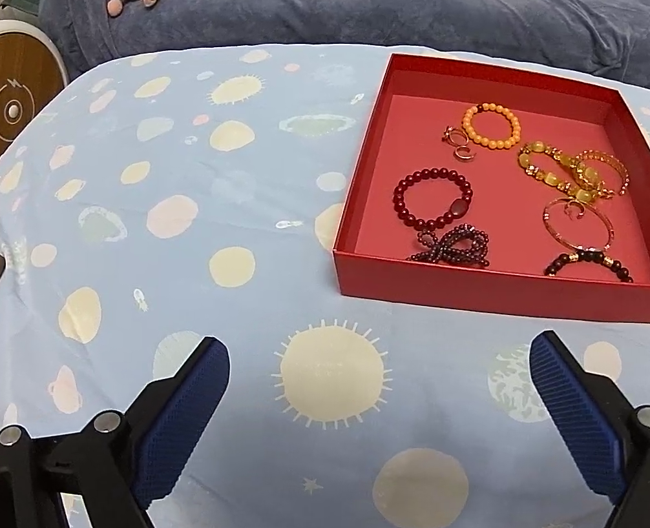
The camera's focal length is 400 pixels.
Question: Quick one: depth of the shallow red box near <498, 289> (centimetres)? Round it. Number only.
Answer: 21

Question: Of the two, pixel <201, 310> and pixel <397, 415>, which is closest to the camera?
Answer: pixel <397, 415>

